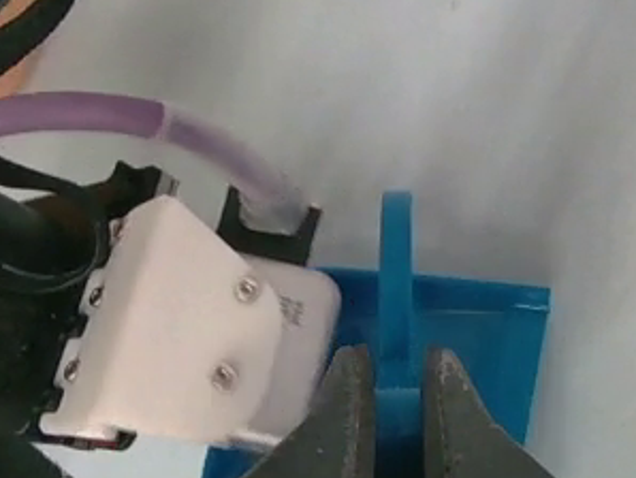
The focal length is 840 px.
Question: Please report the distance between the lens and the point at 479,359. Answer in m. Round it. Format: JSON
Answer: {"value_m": 0.31}

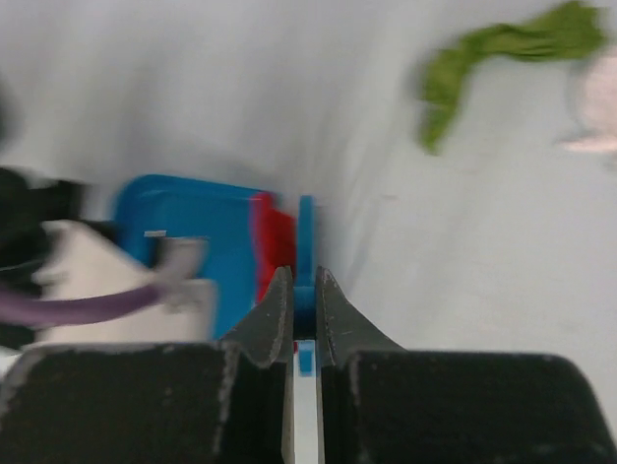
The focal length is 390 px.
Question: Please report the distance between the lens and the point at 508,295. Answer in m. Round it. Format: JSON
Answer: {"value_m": 0.25}

